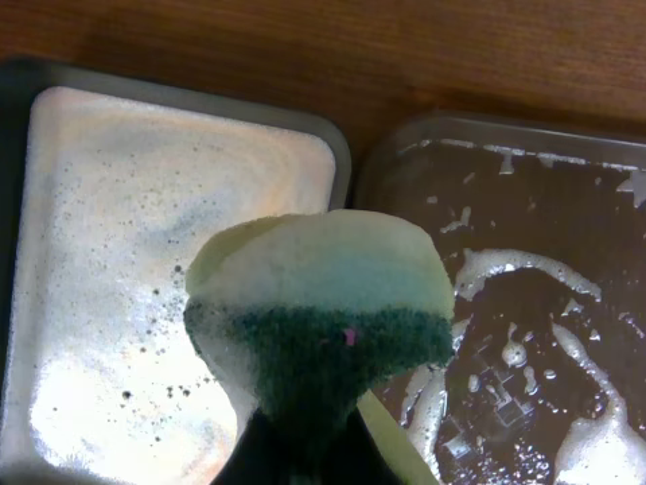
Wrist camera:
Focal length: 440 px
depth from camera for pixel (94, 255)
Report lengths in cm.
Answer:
25.3
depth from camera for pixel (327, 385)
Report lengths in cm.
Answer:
7.3
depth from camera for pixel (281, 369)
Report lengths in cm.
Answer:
7.3
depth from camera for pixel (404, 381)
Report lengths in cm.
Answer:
26.6
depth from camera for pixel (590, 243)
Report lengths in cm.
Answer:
25.6
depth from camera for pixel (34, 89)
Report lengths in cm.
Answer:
23.1
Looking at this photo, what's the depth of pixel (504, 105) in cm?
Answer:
24.9
